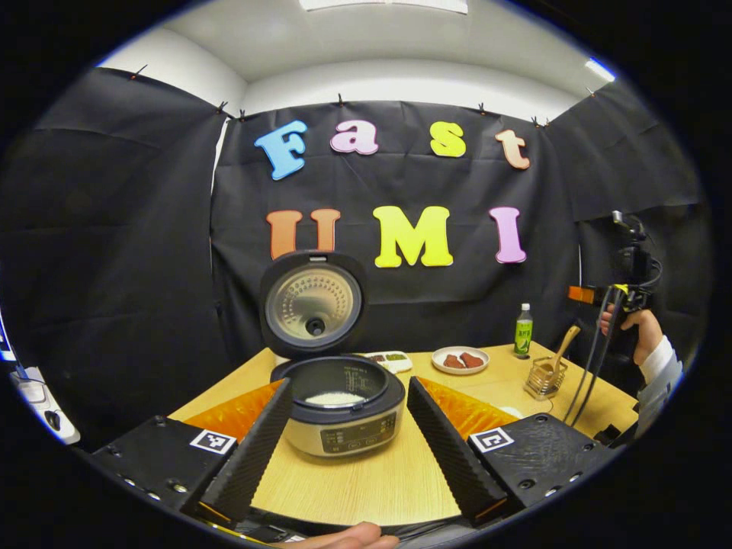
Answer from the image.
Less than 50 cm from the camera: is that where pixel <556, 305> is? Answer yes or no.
No
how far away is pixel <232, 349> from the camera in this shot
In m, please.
0.964 m
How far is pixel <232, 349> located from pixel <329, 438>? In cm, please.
90.2 cm
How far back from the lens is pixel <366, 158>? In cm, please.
100.4 cm
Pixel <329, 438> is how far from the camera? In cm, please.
27.8 cm
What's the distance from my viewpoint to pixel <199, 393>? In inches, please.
30.0 in
